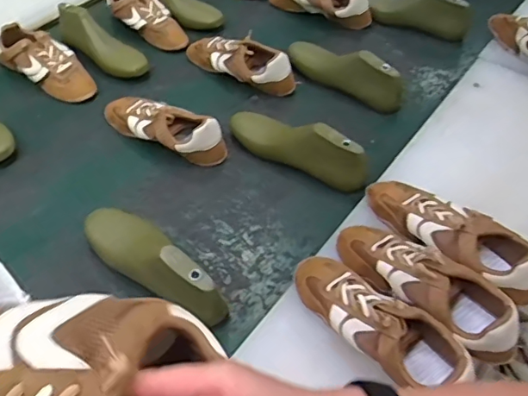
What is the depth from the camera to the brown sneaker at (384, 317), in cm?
63.6
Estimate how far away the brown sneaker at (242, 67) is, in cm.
107.8
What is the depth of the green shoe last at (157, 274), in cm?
74.7
